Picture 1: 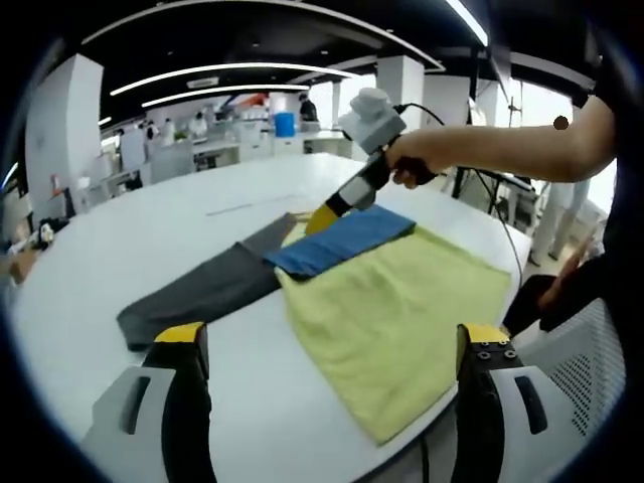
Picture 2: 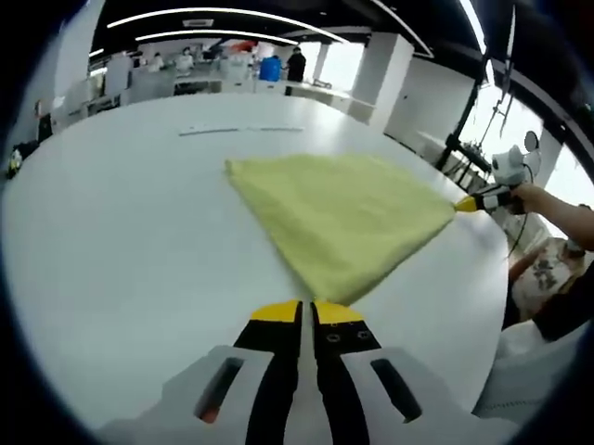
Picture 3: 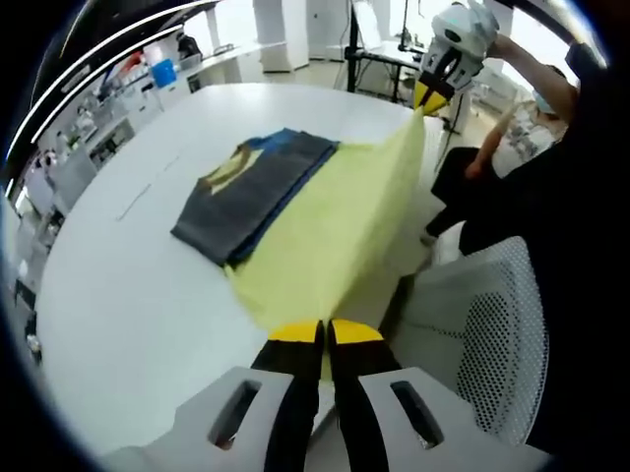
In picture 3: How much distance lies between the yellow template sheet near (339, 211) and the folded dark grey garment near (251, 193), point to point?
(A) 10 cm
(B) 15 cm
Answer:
B
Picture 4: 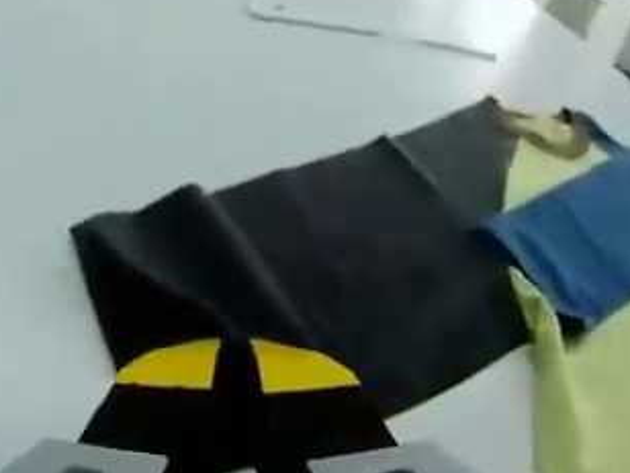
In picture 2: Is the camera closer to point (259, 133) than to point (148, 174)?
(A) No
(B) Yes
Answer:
A
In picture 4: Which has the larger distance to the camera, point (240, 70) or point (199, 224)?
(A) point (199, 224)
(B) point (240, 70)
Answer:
B
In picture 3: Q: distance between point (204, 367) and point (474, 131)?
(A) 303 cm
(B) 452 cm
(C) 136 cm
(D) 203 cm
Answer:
A
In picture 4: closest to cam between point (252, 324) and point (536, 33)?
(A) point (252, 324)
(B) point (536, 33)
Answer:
A
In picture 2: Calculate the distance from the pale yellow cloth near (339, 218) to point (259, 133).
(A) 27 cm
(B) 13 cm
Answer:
A
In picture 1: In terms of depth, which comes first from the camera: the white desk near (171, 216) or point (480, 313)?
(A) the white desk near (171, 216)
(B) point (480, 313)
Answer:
B
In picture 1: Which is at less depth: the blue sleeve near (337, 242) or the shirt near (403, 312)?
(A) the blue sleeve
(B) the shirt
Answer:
B
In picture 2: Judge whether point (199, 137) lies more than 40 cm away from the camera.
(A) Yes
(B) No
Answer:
B
